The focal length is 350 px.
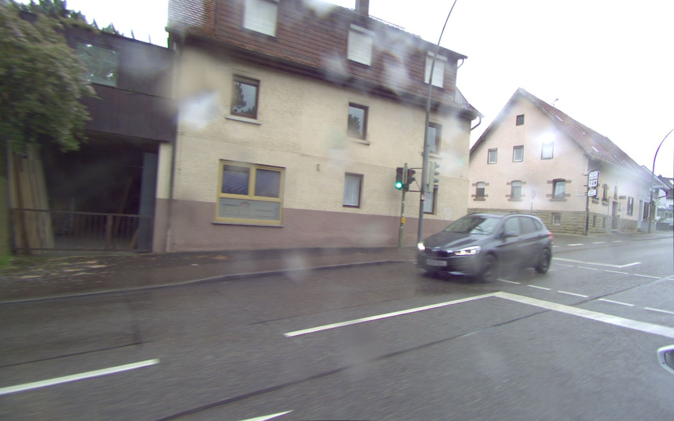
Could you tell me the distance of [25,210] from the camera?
29.2ft

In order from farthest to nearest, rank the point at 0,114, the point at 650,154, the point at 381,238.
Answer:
1. the point at 650,154
2. the point at 381,238
3. the point at 0,114

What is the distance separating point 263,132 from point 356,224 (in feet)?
15.2

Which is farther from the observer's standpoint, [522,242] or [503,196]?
[503,196]

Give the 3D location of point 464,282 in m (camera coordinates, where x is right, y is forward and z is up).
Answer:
(2.94, 8.14, -1.57)

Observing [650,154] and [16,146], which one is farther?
[650,154]

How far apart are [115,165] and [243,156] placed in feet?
31.9

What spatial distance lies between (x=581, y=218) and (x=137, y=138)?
27743 millimetres

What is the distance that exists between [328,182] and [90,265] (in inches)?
290

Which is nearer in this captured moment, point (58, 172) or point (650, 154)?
point (58, 172)

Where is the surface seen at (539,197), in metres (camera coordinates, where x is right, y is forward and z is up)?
(15.77, 27.21, 1.16)

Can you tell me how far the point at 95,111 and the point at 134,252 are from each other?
3.76m

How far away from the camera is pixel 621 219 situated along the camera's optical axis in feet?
101

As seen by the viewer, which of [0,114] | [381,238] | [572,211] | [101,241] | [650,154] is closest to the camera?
[0,114]

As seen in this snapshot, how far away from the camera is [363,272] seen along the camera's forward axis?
13307mm

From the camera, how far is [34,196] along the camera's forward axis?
359 inches

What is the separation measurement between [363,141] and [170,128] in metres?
6.61

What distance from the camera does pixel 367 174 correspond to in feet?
43.5

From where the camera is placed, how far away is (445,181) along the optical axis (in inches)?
594

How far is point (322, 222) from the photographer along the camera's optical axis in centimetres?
1249

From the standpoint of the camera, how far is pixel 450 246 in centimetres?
851

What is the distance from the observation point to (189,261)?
874cm

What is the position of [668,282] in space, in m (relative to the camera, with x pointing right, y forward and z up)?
(7.65, 8.04, -1.55)
